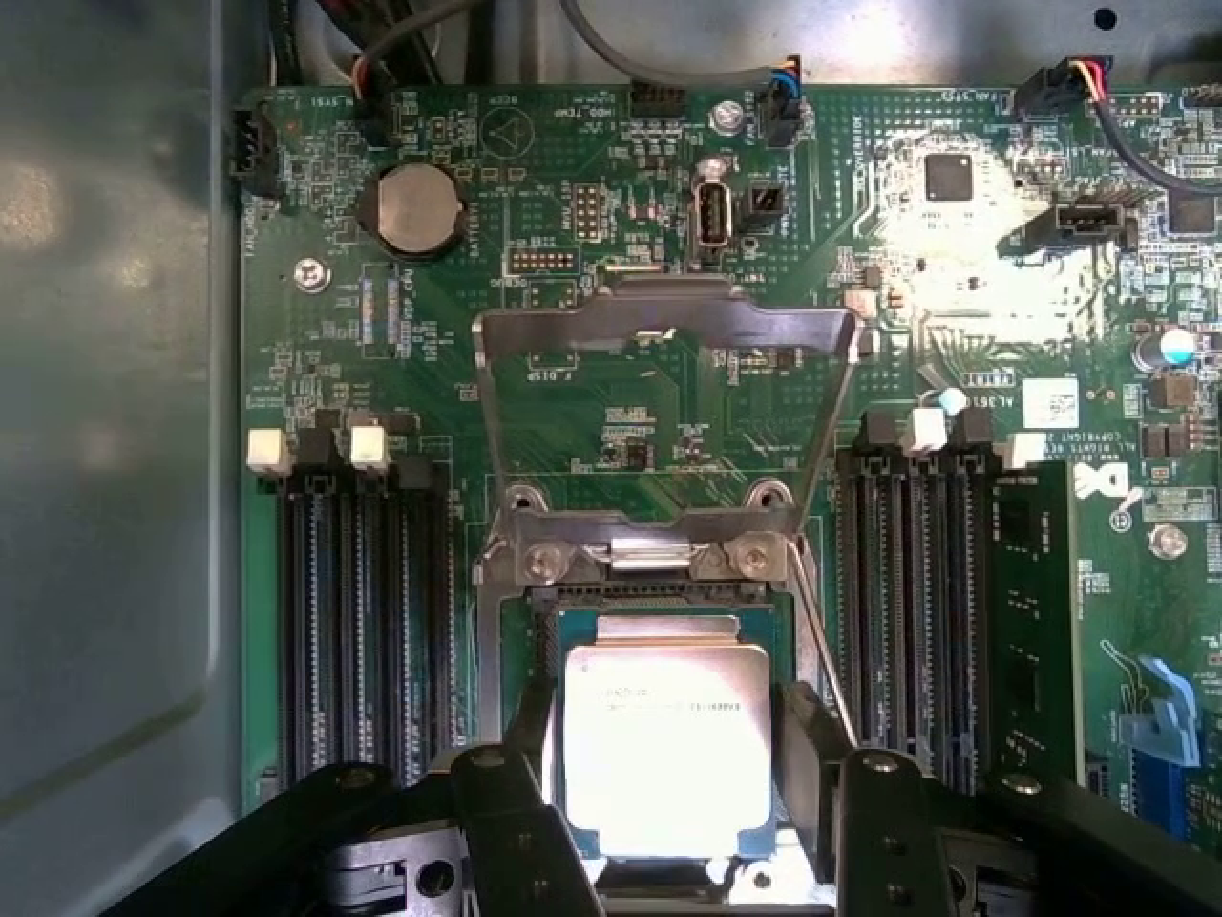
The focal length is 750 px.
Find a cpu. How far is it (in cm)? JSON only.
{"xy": [667, 747], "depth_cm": 14.2}
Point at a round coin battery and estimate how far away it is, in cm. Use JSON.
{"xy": [421, 209], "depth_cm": 16.6}
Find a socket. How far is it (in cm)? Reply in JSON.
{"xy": [573, 602], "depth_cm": 16.1}
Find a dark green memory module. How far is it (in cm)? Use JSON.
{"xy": [1032, 612], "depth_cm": 15.2}
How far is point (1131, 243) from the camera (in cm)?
17.4
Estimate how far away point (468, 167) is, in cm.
17.1
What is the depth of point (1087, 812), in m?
0.09
